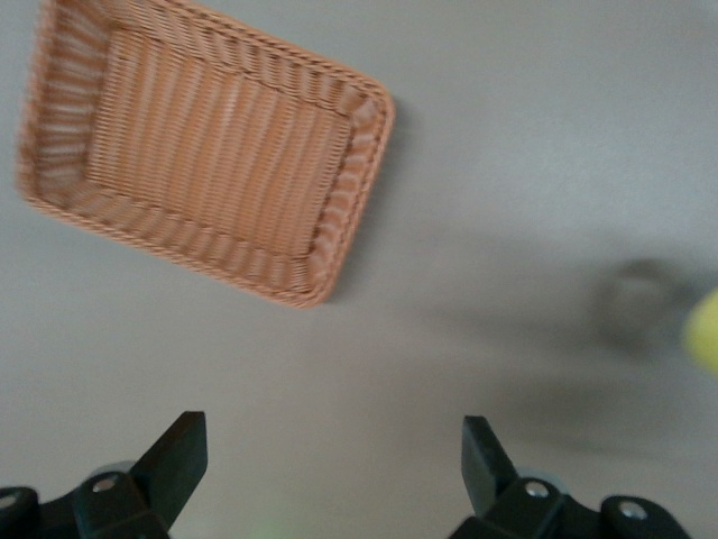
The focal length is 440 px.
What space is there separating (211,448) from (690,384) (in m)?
0.629

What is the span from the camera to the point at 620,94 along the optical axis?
47.4cm

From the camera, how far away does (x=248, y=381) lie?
0.552m

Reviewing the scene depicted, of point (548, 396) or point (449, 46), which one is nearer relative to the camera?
point (449, 46)

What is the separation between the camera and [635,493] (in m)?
0.588

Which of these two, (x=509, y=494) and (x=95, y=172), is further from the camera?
(x=95, y=172)

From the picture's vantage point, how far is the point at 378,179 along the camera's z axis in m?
0.494

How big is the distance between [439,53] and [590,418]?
488mm

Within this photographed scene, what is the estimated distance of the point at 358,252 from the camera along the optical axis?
0.514 m

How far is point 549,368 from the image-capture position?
54.9 centimetres

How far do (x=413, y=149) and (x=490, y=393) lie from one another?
1.046 ft

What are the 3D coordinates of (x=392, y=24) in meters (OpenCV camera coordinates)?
(0.031, -0.264, 0.457)

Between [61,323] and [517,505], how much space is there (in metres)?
0.598

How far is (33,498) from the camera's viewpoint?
0.329ft

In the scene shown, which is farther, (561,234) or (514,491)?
(561,234)

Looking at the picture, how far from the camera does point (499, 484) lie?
11.3 centimetres

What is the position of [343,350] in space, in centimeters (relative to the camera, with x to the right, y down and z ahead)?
(-2.3, 9.5, 54.3)

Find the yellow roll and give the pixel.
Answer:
(705,331)

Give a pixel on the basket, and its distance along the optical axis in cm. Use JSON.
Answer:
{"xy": [202, 146], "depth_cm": 48.7}
